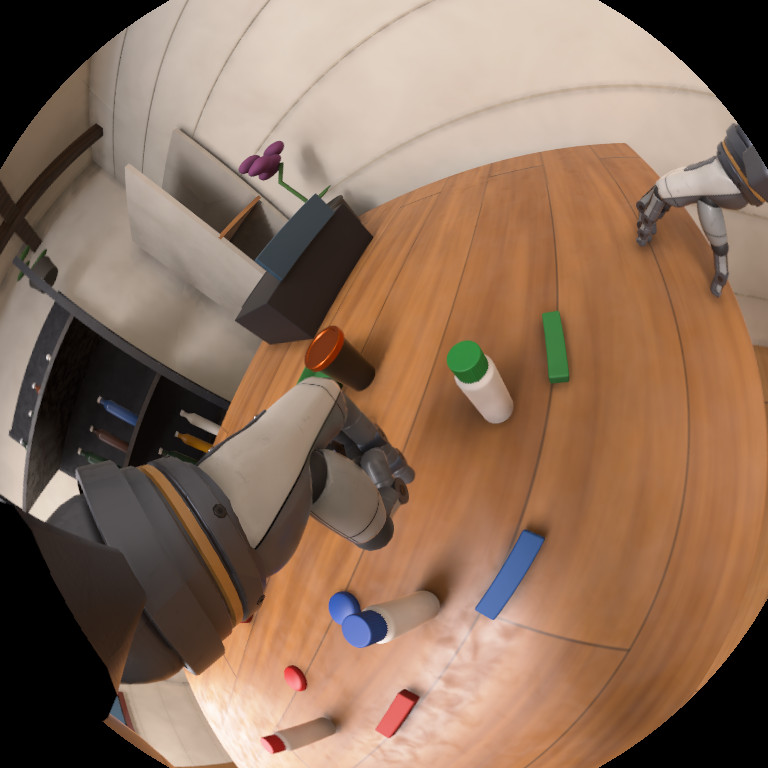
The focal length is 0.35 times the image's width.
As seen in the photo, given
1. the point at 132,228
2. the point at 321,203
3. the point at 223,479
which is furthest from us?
the point at 132,228

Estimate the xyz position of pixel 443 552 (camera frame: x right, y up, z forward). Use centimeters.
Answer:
(5.3, -15.1, 20.0)

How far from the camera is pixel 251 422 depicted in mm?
96

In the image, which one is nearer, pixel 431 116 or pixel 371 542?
pixel 371 542

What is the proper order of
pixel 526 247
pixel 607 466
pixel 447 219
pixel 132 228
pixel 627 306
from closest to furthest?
pixel 607 466, pixel 627 306, pixel 526 247, pixel 447 219, pixel 132 228

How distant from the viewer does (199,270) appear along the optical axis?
3.766 ft

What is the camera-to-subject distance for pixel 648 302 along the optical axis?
0.546 ft

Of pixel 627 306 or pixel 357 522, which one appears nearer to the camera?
pixel 357 522

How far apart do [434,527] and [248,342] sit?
6.657 feet

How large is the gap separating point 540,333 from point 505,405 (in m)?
0.10

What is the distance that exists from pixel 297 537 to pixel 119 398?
194.4 centimetres

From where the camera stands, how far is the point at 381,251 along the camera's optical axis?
0.56 m

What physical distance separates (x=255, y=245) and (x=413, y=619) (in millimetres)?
1688

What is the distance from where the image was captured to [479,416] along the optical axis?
0.807 feet

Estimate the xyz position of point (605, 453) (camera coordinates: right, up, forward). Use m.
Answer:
(0.178, -0.056, 0.155)

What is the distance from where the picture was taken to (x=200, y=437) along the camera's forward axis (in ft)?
5.03

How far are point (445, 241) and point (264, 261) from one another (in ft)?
1.11

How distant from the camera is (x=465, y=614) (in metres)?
0.16

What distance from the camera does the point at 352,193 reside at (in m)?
0.84

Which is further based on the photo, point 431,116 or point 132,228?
point 132,228

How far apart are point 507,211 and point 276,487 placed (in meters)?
0.51

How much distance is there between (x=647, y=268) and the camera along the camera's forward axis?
17.4 cm

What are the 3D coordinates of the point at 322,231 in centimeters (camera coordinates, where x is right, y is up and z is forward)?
(-14.0, 34.8, 52.5)
